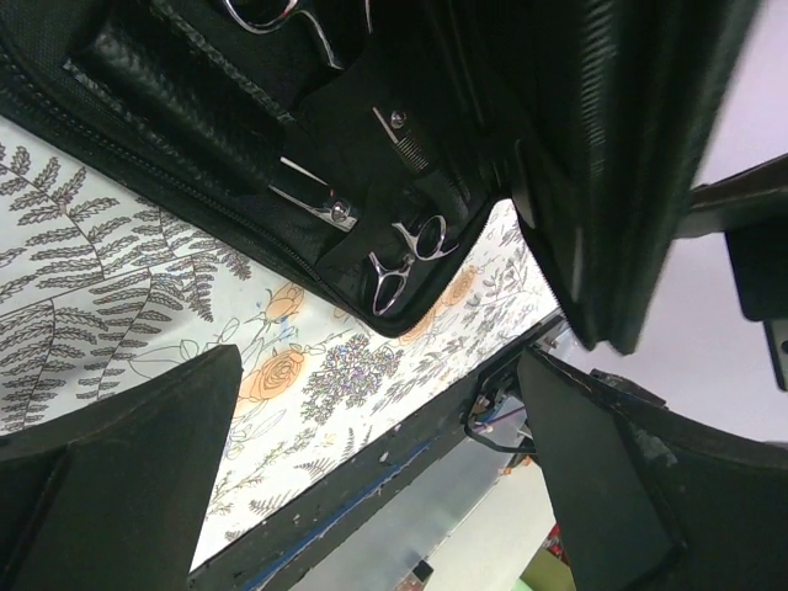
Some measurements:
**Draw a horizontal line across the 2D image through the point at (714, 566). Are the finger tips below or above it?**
Above.

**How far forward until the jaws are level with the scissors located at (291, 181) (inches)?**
1.6 in.

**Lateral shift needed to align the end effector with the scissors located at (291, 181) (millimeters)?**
Left by 27 mm.

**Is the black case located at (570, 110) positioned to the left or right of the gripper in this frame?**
Right.

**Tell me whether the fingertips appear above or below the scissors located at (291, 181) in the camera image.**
Below.

